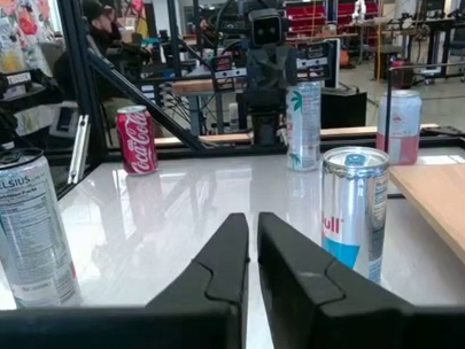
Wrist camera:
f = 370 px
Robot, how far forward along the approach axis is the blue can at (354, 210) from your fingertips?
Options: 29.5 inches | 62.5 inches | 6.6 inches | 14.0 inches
6.6 inches
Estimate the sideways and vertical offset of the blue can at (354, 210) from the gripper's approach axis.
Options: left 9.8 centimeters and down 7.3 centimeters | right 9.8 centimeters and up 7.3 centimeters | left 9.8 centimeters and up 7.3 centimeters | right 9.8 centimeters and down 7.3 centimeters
right 9.8 centimeters and down 7.3 centimeters
